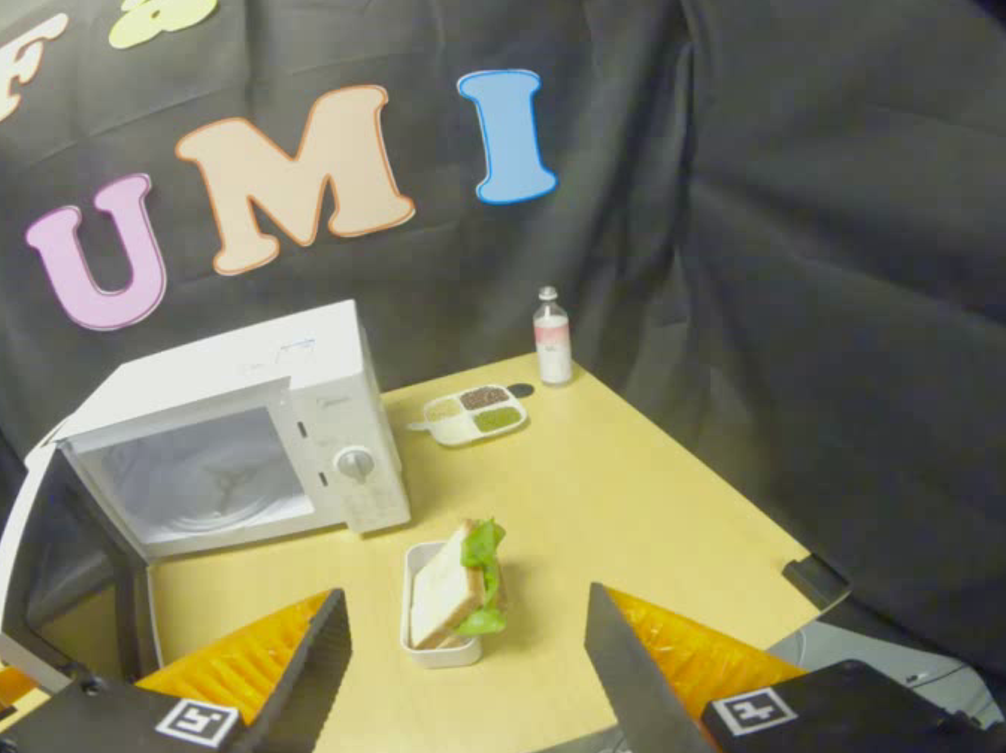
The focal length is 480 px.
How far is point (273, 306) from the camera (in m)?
0.778
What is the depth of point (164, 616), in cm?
46.4
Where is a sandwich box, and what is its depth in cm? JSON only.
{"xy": [450, 604], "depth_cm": 35.2}
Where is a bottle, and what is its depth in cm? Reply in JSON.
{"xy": [553, 337], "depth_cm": 79.2}
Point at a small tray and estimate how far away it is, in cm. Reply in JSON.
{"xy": [475, 415], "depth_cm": 78.3}
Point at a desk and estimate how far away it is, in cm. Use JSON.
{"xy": [639, 522], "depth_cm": 51.4}
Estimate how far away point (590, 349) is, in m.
1.002
